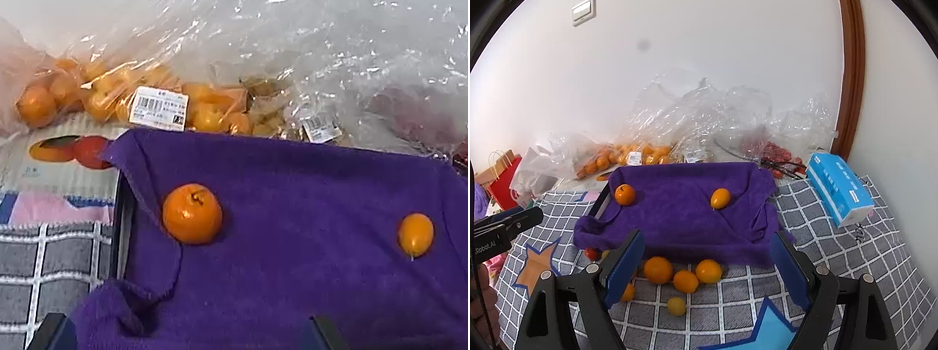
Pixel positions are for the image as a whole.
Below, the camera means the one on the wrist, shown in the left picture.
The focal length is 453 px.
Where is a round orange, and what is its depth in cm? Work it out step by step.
Pixel: (193, 214)
Endpoints: (162, 214), (223, 214)
Size in the image = 223 - 162 = 61 px
Physical size ≈ 4.3 cm
Distance = focal length * physical size / size in the image = 453 * 4.3 / 61 = 31.9 cm
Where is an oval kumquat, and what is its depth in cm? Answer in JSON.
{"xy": [414, 234], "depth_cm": 33.8}
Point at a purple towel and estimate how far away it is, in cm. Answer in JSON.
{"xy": [314, 242], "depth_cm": 35.0}
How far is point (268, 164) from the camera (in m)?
0.39
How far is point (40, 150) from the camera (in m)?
0.40
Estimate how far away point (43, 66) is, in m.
0.44
